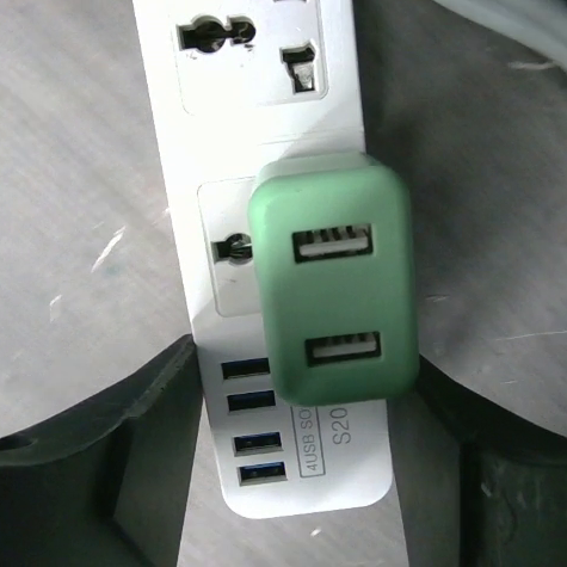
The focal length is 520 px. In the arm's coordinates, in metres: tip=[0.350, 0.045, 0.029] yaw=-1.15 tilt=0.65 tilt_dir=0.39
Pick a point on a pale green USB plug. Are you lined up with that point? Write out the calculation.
Pale green USB plug: at (328, 203)
Where the gripper would land, going straight down: (291, 331)
Offset right in the image ≈ 0.005 m
Offset up in the image ≈ 0.046 m
Image right, in the arm's axes = (cos(yaw), sin(yaw)) = (cos(-1.15), sin(-1.15)) = (0.408, -0.913)
Image up, in the arm's axes = (-sin(yaw), cos(yaw)) = (0.913, 0.408)
Move = offset right × image right + offset up × image up = 0.005 × (0.408, -0.913) + 0.046 × (0.913, 0.408) = (0.044, 0.014) m
Target = tip + move = (0.350, 0.045) + (0.044, 0.014) = (0.394, 0.059) m
Distance to move = √(0.044² + 0.014²) = 0.046 m
Lined up (within 0.02 m)? 0.046 ≥ 0.02, so no
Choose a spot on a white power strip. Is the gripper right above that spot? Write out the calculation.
White power strip: at (254, 92)
Where the gripper would land, going straight down: (291, 331)
Offset right in the image ≈ -0.009 m
Offset up in the image ≈ 0.069 m
Image right, in the arm's axes = (cos(yaw), sin(yaw)) = (cos(-1.15), sin(-1.15)) = (0.408, -0.913)
Image up, in the arm's axes = (-sin(yaw), cos(yaw)) = (0.913, 0.408)
Move = offset right × image right + offset up × image up = -0.009 × (0.408, -0.913) + 0.069 × (0.913, 0.408) = (0.059, 0.036) m
Target = tip + move = (0.350, 0.045) + (0.059, 0.036) = (0.409, 0.081) m
Distance to move = √(0.059² + 0.036²) = 0.069 m
Lined up (within 0.02 m)? 0.069 ≥ 0.02, so no
